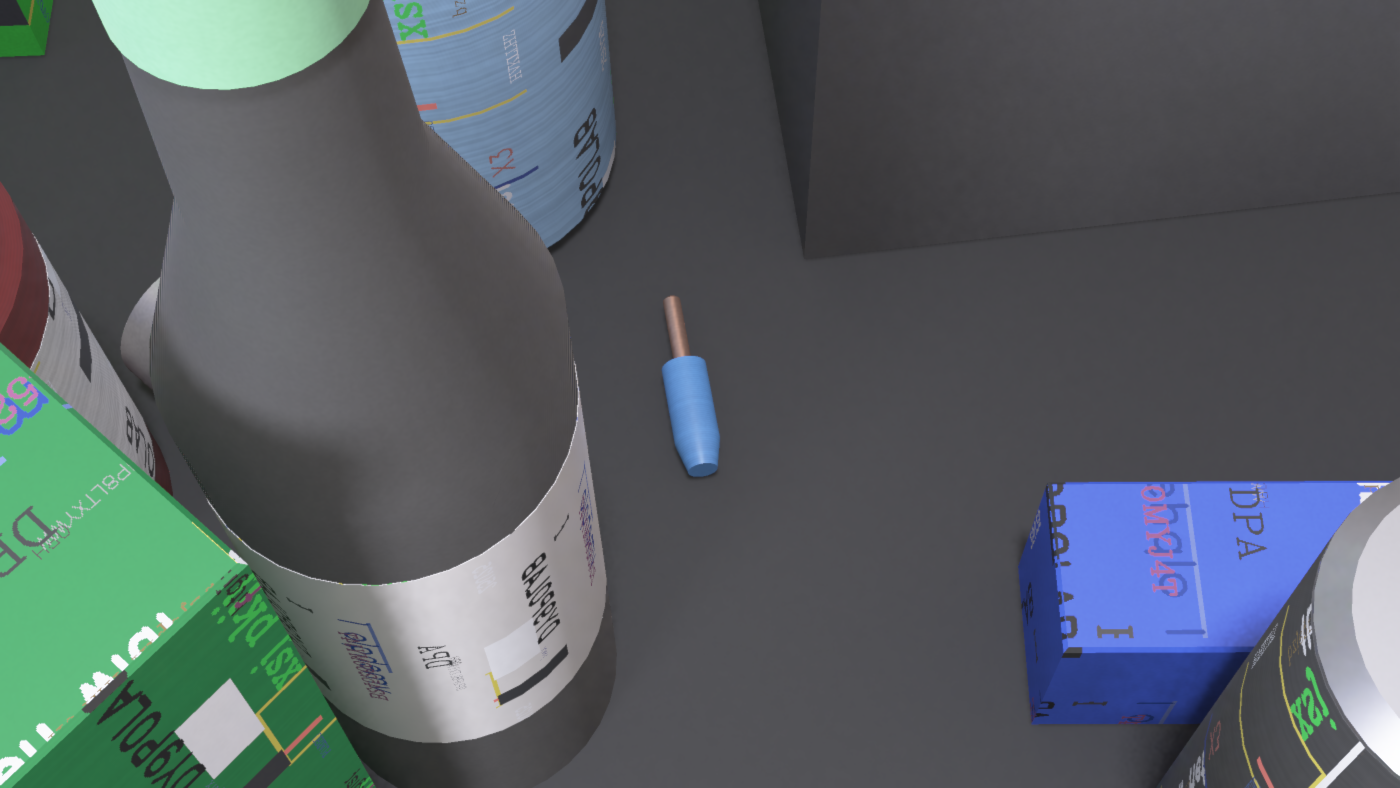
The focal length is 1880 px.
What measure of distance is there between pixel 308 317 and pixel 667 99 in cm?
24.0

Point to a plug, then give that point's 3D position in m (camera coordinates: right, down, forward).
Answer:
(689, 398), at (-0.002, 0.001, 0.410)

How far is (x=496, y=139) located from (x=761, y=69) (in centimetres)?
9.8

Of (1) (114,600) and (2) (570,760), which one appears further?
(2) (570,760)

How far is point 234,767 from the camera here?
0.263 meters

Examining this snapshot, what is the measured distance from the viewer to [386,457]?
0.820 feet

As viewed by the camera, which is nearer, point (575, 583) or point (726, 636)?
point (575, 583)

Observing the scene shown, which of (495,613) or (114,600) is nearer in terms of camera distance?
(114,600)

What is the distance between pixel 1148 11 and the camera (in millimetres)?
372

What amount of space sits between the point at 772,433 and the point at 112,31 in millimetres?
239

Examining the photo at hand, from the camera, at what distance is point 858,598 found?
0.398 meters

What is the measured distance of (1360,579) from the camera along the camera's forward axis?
25.5 centimetres

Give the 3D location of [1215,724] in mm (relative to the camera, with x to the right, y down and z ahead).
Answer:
(85, 55, 311)

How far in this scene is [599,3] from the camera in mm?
395

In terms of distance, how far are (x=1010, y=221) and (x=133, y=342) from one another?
0.197 metres

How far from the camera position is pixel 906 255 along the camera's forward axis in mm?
438

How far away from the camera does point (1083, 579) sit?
1.158 ft

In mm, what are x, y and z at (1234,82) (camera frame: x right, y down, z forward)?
(112, -66, 397)
